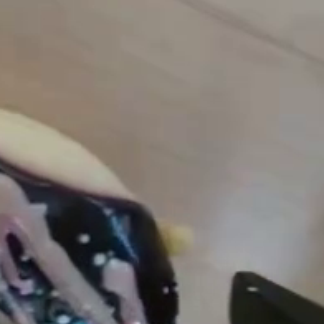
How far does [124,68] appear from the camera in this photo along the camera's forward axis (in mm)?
98

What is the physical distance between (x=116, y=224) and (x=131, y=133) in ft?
0.08

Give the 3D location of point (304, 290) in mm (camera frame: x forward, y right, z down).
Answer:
(137, 34, 32)

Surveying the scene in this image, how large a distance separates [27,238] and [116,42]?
3.9 cm

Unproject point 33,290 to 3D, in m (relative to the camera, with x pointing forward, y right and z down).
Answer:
(0.080, -0.020, 0.020)

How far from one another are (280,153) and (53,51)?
5.2 centimetres

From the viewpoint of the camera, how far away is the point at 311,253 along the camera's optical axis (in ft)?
0.43

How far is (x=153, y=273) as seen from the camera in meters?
0.09

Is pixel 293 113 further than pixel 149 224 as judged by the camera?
Yes

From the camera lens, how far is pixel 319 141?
118 mm

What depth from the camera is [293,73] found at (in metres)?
0.11

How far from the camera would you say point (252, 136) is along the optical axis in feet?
0.37

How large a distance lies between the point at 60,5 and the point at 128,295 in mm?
50

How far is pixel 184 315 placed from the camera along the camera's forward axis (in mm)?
128

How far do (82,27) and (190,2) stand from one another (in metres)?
0.02

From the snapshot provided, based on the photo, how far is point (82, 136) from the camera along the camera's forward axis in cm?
10.1

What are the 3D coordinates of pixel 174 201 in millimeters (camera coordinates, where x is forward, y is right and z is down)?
(114, 2, 8)

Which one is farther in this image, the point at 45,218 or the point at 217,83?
the point at 217,83

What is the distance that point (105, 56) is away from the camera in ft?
0.32
